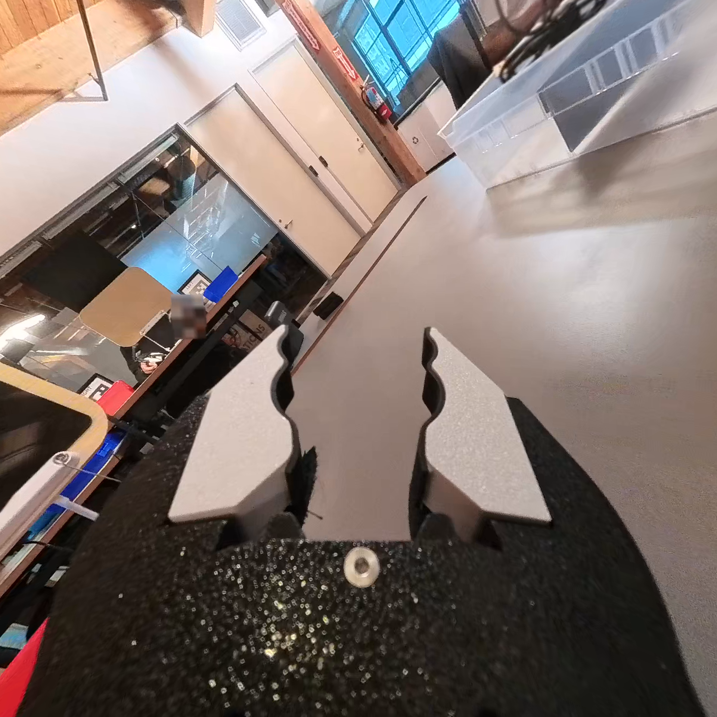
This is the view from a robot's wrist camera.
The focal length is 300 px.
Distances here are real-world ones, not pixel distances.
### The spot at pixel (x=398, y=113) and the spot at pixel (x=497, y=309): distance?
578 cm.

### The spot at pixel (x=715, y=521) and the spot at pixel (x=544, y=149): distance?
37 cm.

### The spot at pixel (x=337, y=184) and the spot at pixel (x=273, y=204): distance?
106 cm.

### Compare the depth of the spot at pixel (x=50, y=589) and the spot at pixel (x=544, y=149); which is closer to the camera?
The spot at pixel (x=544, y=149).

